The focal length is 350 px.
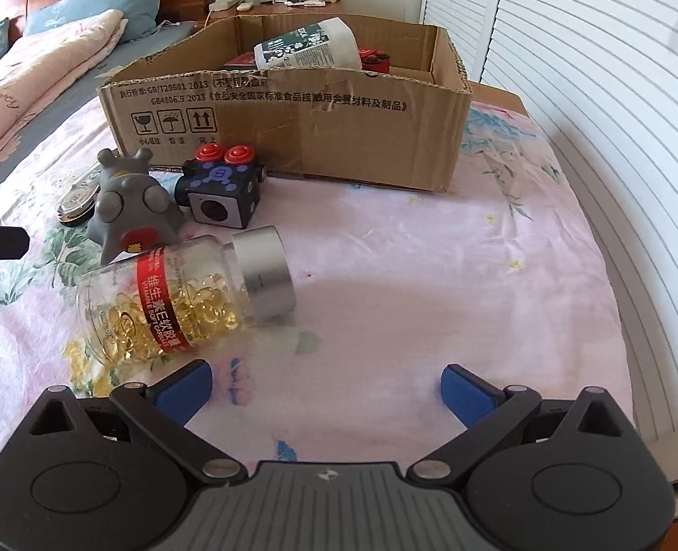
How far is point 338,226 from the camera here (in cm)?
20.9

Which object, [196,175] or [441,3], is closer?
[196,175]

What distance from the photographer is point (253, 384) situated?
0.148 metres

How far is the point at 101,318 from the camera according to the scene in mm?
121

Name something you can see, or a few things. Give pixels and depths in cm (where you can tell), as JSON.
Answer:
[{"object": "white medical bottle", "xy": [311, 46], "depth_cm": 24.4}, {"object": "clear capsule bottle", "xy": [182, 290]}, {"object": "cardboard box", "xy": [340, 132], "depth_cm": 20.1}]

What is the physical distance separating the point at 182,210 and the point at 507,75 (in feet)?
2.104

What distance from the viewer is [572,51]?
1.135 ft

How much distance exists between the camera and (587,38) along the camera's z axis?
306 mm

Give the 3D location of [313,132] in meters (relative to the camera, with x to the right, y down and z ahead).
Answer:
(-0.015, -0.087, 0.203)

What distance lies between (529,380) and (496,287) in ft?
0.182

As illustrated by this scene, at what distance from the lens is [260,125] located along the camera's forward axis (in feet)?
0.669

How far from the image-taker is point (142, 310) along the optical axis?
0.407 ft

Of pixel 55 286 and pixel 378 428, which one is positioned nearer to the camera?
pixel 378 428

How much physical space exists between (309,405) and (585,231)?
225 mm

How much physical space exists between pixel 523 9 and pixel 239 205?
0.633 m

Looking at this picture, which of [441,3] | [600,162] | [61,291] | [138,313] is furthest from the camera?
[441,3]

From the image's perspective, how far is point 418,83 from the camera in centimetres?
16.8

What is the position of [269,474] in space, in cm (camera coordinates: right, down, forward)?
(-1.2, 3.4, 5.3)
